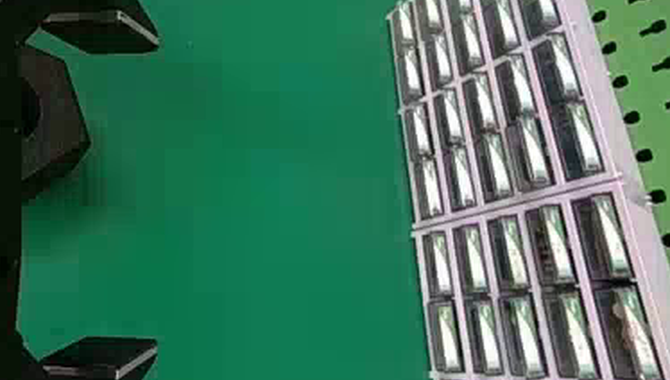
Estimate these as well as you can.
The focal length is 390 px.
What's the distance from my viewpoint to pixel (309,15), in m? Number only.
0.454
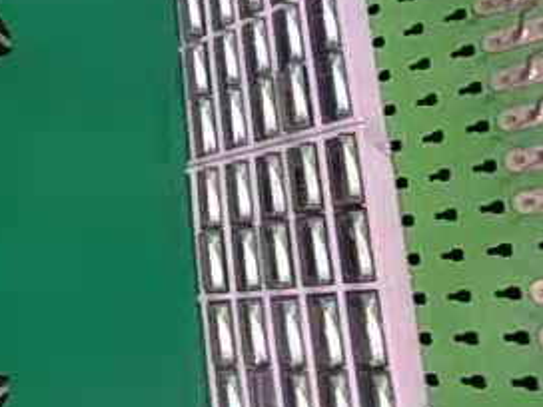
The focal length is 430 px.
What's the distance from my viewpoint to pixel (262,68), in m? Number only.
0.511
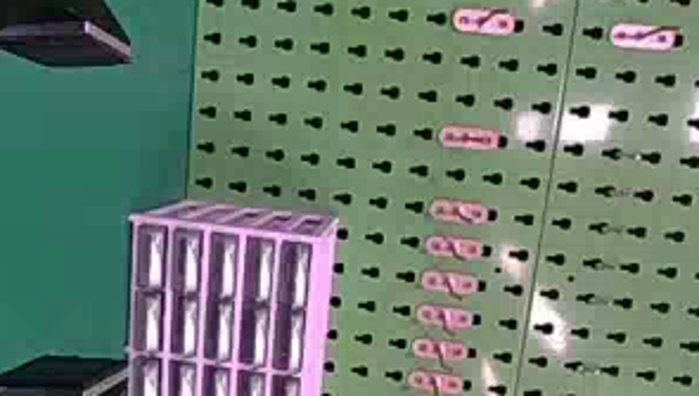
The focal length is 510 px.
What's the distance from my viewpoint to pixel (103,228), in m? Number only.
0.532
